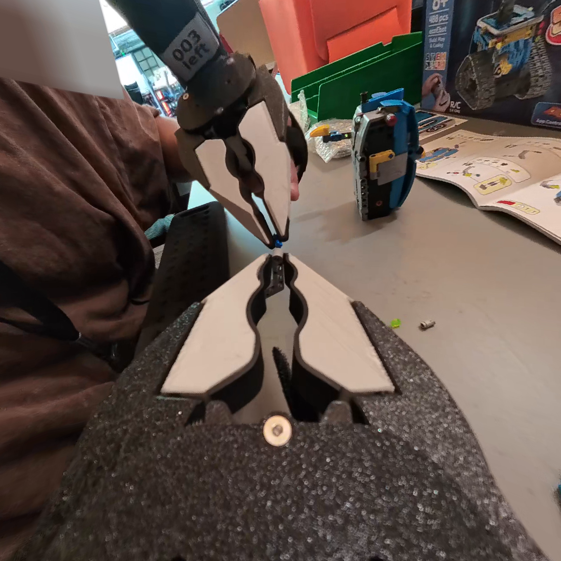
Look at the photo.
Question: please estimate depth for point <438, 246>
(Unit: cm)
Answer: 24.0

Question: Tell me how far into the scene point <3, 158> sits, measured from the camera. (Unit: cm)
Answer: 19.1

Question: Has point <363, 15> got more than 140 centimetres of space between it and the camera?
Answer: no

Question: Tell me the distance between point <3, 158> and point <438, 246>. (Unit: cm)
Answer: 39.4

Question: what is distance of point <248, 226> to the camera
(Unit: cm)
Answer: 15.9

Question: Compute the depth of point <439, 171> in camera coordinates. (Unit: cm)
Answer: 31.0

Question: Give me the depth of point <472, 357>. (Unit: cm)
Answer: 16.6

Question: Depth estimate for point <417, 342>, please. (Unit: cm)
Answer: 18.4

